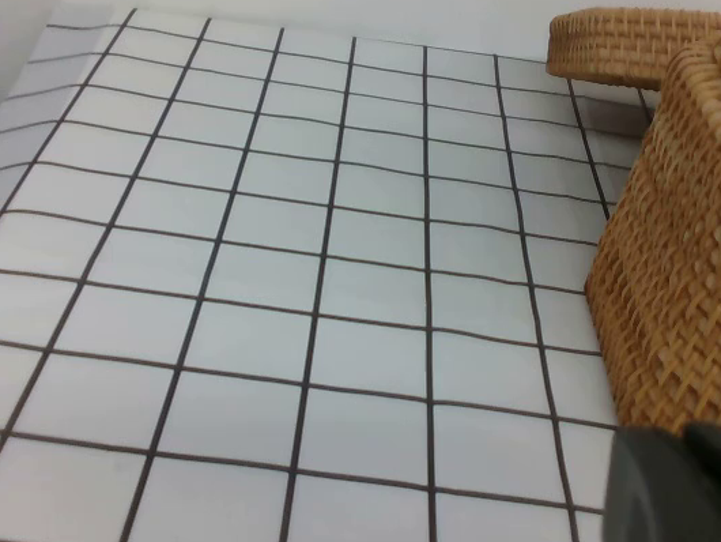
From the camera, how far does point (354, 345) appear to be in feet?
1.343

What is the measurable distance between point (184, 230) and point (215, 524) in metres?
0.185

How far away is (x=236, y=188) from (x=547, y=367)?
210 mm

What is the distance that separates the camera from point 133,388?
0.370 metres

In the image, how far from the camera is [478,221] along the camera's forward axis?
50.3 centimetres

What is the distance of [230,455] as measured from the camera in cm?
35.0

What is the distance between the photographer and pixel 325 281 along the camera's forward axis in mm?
443

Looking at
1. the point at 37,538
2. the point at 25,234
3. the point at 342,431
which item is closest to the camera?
the point at 37,538

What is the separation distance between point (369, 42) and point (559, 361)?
1.124ft

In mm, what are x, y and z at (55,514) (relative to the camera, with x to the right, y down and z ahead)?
(-118, 94, 319)

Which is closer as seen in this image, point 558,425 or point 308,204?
point 558,425

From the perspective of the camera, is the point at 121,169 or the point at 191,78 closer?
the point at 121,169

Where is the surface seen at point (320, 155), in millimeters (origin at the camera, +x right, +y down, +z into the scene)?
(-26, -75, 532)

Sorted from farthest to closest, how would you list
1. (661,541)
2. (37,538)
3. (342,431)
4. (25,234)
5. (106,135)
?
(106,135), (25,234), (342,431), (37,538), (661,541)

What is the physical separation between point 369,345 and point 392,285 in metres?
0.049

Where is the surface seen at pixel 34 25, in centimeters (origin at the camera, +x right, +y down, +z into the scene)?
(-25.7, -19.4, 65.1)

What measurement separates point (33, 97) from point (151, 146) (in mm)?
94

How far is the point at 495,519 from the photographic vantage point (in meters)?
0.346

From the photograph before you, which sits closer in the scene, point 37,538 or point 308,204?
point 37,538

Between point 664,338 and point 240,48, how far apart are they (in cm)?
40.0

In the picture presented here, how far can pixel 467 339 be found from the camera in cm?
42.4

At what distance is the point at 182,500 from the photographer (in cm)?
33.1

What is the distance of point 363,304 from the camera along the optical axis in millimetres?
433
